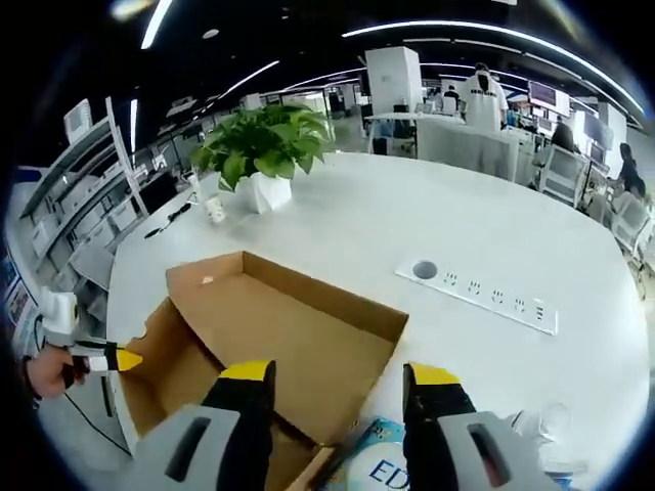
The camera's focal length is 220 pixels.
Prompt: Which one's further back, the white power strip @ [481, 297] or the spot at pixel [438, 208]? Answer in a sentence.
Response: In terms of distance to the camera, between the white power strip @ [481, 297] and the spot at pixel [438, 208] the larger belongs to the spot at pixel [438, 208].

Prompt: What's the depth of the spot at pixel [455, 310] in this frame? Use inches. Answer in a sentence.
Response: The camera is separated from the spot at pixel [455, 310] by 10.4 in.

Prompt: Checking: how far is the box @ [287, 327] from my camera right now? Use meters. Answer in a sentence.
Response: The box @ [287, 327] has a depth from the camera of 0.241 m.

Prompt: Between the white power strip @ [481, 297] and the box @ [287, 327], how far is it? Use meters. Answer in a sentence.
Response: In the real scene, the box @ [287, 327] and the white power strip @ [481, 297] are separated by 0.277 m, point to point.

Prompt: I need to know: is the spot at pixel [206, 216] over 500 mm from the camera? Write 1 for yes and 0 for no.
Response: 1

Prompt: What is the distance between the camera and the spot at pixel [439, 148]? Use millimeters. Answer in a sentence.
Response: The range from the camera to the spot at pixel [439, 148] is 2434 mm.

